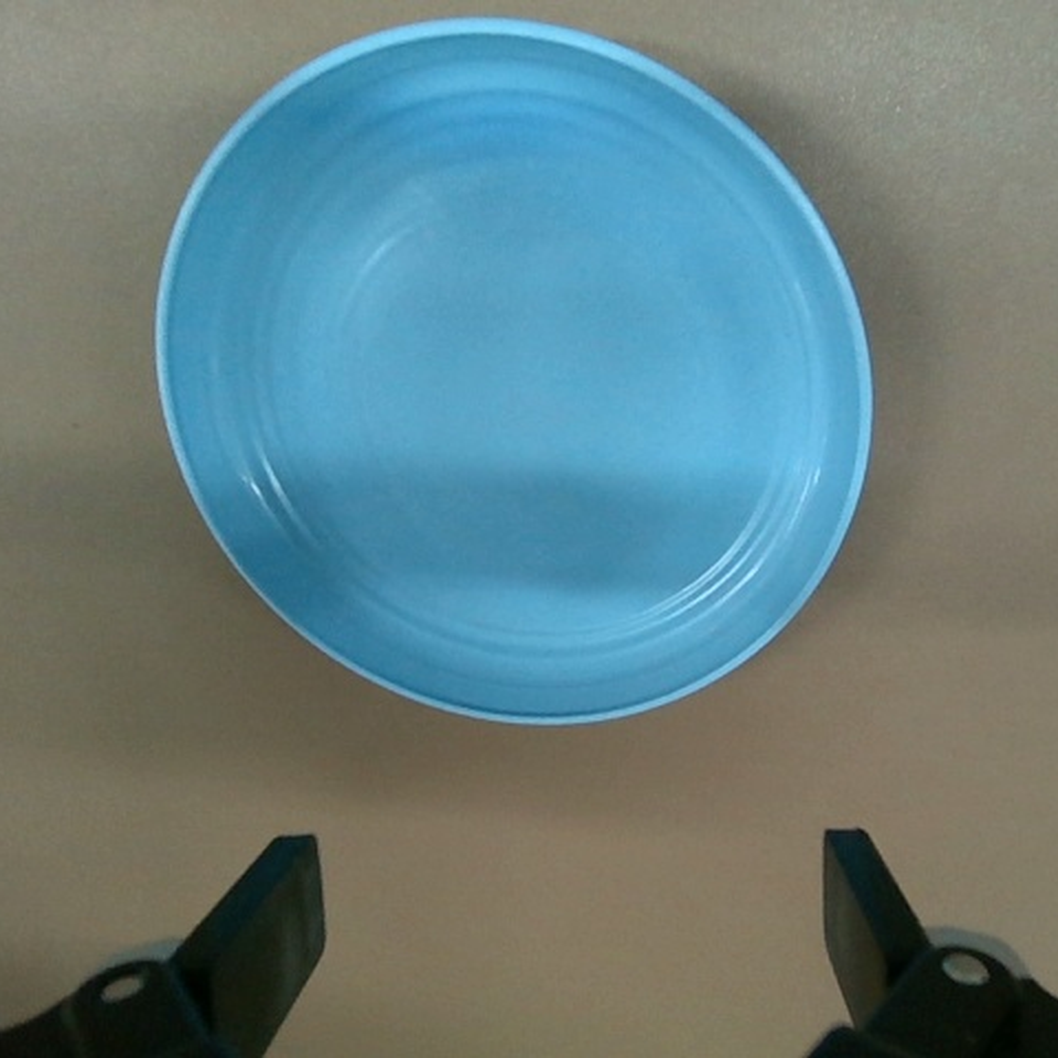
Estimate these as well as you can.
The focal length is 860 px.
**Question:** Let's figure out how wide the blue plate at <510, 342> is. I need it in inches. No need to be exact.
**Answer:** roughly 8 in

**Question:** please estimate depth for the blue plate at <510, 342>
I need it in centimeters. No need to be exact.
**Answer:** roughly 24 cm

